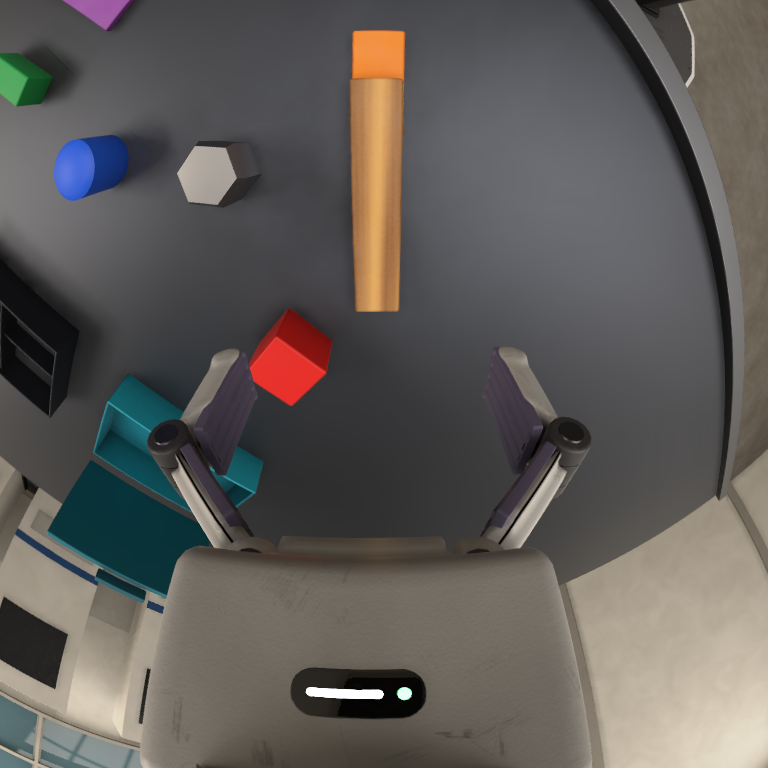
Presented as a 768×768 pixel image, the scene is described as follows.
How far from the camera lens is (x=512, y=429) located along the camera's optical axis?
112mm

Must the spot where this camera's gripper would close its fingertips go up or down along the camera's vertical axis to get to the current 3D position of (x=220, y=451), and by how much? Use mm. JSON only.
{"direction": "down", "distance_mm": 27}

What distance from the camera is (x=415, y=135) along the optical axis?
0.660 feet

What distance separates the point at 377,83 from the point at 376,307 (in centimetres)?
17.1

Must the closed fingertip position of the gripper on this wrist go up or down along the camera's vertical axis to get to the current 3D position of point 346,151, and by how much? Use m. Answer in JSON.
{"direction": "up", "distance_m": 0.161}

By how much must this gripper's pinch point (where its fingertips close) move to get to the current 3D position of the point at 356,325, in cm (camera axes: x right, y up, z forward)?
(-1.8, 4.6, 16.2)

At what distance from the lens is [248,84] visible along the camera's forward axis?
0.550 ft

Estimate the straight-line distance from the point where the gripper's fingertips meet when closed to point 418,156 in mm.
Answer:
178

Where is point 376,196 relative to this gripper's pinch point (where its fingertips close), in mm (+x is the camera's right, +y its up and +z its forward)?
(1, 125, 80)

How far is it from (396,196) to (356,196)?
0.028m

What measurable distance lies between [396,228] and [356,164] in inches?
2.17

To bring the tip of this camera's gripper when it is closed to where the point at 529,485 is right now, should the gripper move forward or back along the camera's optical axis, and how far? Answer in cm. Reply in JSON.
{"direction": "back", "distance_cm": 5.7}

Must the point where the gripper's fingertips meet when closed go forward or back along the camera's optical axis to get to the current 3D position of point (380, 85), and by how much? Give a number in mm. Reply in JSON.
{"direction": "forward", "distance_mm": 30}

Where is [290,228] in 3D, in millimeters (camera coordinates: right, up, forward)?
(-72, 120, 242)

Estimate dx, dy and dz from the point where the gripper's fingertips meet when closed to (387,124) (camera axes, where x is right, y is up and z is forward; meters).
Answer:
(0.008, 0.167, 0.048)

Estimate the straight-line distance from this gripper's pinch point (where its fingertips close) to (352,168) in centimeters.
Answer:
15.7

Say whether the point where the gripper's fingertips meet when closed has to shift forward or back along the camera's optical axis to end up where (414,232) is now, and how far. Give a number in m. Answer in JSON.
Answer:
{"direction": "forward", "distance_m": 0.112}

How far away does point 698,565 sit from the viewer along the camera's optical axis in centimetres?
218.1

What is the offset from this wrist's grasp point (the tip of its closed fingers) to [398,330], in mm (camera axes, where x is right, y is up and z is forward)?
(19, 42, 167)

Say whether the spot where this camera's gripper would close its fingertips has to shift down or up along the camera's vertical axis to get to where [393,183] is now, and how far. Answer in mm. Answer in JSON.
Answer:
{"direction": "up", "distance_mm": 133}
